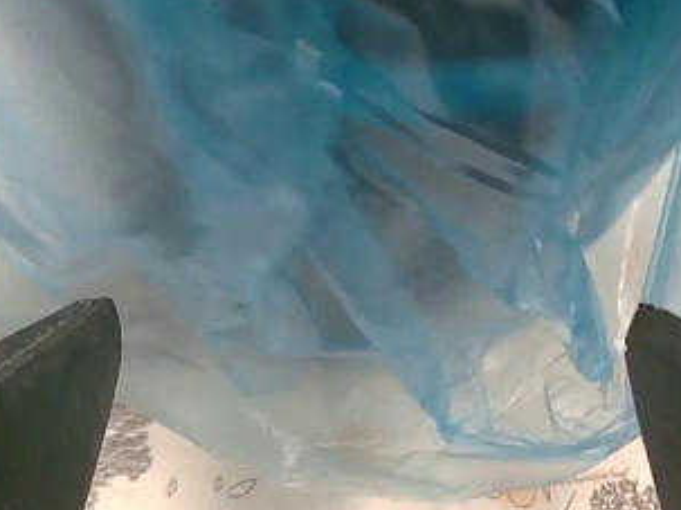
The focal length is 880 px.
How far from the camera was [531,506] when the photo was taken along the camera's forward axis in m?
0.311

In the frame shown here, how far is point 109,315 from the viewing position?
0.484 feet

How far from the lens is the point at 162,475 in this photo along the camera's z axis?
30.5cm

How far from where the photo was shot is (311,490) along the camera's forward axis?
306 mm

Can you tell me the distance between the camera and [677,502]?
124mm

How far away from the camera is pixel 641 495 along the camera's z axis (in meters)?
0.316
